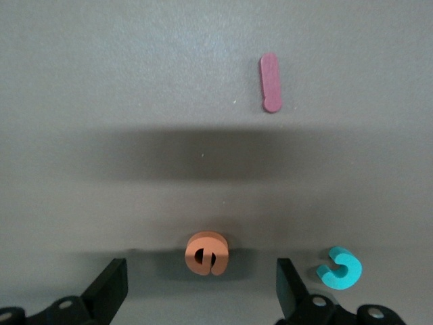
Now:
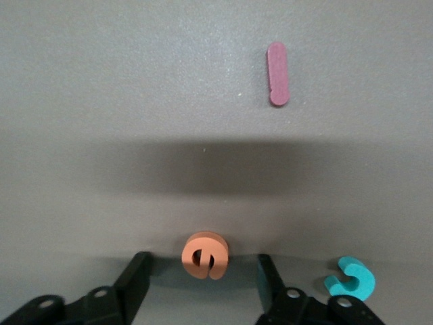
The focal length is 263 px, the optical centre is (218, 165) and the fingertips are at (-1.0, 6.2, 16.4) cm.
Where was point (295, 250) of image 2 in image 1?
[289, 242]
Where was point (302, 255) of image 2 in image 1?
[296, 247]
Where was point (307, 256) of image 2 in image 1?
[300, 247]
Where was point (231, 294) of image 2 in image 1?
[230, 284]
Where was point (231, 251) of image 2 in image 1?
[230, 245]
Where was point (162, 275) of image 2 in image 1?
[162, 268]
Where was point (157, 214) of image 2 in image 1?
[155, 205]
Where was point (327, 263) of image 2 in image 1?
[318, 254]
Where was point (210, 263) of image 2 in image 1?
[211, 260]
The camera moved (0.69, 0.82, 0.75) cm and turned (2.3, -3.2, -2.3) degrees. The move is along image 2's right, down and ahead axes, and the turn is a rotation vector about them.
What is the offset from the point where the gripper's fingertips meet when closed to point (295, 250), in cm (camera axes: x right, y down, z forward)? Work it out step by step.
Match in image 1: (289, 242)
Lens distortion: small
Without the rotation = (289, 242) rotated by (-2.3, 3.2, 2.3) degrees = (303, 258)
Shift in x = 303 - 295 = 8 px, too small to triangulate
Depth by eye ~ 14.7 cm
Right of the camera = (x - centre x) * depth / focal length = (295 - 218) * 14.7 / 263 = 4.3 cm
Down from the camera = (y - centre y) * depth / focal length = (250 - 165) * 14.7 / 263 = 4.8 cm
From the fingertips = (right, down, depth) - fingertips = (4.3, 4.8, 14.7) - (-1.0, 6.2, 16.4) = (5.3, -1.4, -1.7) cm
Between the fingers? no
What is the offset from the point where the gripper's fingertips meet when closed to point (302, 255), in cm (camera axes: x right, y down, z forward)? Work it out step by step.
Match in image 1: (296, 247)
Lens distortion: small
Without the rotation = (296, 247) rotated by (-2.3, 3.2, 2.3) degrees = (310, 264)
Shift in y = 264 - 255 = 9 px, too small to triangulate
Depth by eye ~ 14.8 cm
Right of the camera = (x - centre x) * depth / focal length = (302 - 218) * 14.8 / 263 = 4.7 cm
Down from the camera = (y - centre y) * depth / focal length = (255 - 165) * 14.8 / 263 = 5.1 cm
From the fingertips = (right, down, depth) - fingertips = (4.7, 5.1, 14.8) - (-1.0, 6.2, 16.4) = (5.7, -1.1, -1.6) cm
Between the fingers? no
